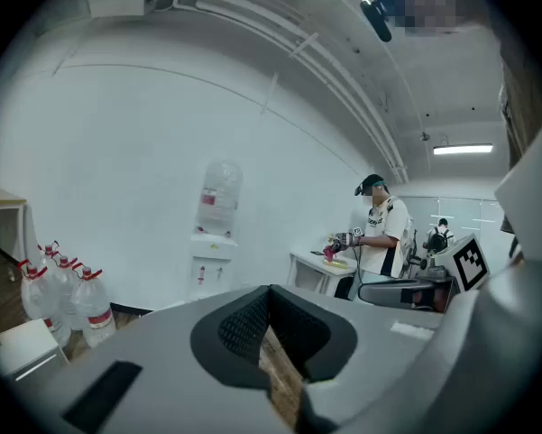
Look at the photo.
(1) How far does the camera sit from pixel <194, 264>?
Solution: Roughly 75.3 centimetres.
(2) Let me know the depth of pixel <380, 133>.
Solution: 175.9 centimetres or so.
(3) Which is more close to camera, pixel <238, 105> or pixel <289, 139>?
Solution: That would be pixel <238, 105>.
